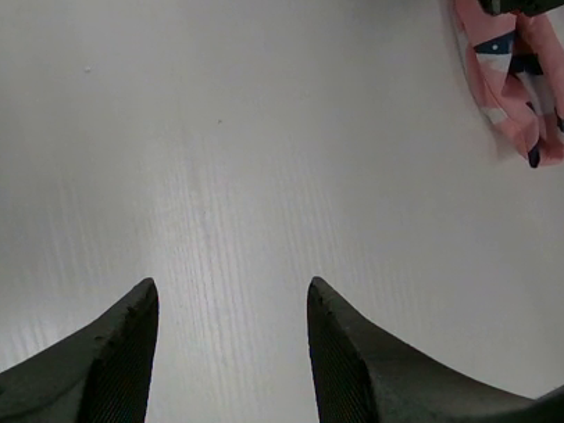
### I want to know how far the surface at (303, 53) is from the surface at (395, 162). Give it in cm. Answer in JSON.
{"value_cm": 8.8}

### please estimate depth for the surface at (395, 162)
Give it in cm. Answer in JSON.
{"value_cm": 33.5}

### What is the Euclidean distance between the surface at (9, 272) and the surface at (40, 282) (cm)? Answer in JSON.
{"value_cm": 1.4}

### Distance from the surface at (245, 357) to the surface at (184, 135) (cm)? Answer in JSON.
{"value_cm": 12.1}

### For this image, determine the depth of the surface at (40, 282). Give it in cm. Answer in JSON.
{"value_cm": 23.4}

